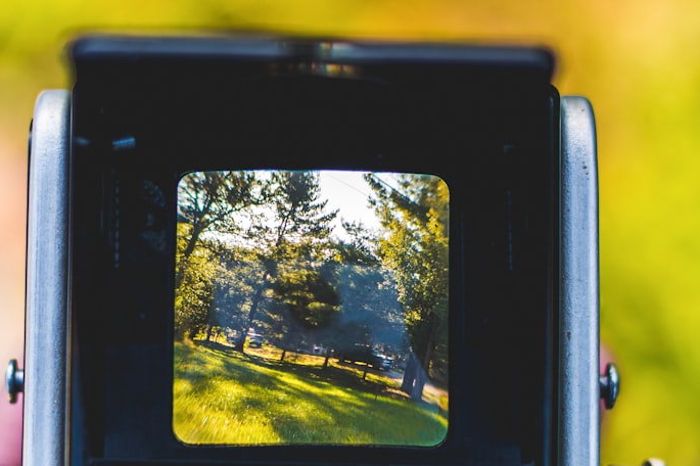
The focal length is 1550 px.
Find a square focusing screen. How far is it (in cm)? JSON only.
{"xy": [311, 308], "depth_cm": 28.2}
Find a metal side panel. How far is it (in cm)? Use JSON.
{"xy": [46, 314], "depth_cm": 28.0}
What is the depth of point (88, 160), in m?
0.276
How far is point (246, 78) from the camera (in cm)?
27.0
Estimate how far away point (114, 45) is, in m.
0.264
